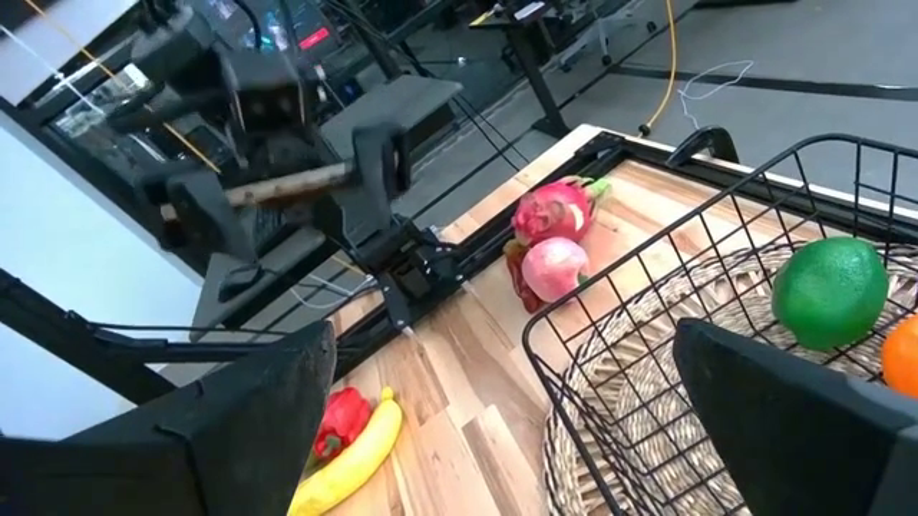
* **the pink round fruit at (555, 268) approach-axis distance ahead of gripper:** 38.4 cm
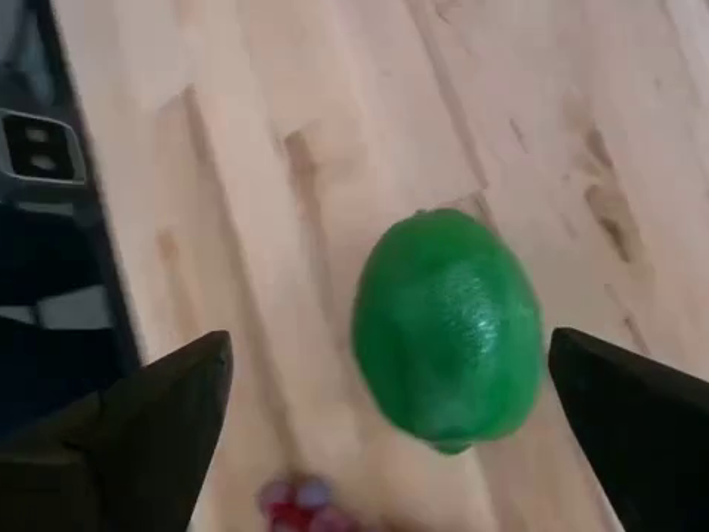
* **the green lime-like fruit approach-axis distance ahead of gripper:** 3.4 cm
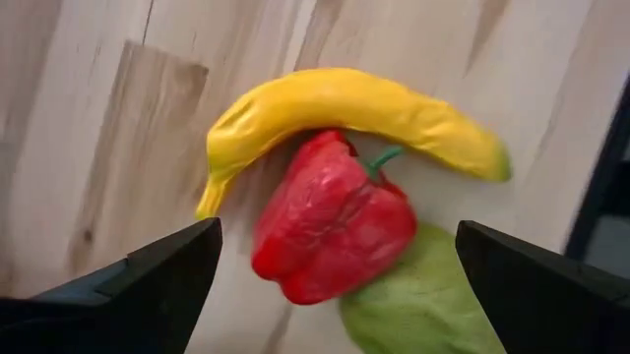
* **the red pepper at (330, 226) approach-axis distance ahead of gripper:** 3.7 cm
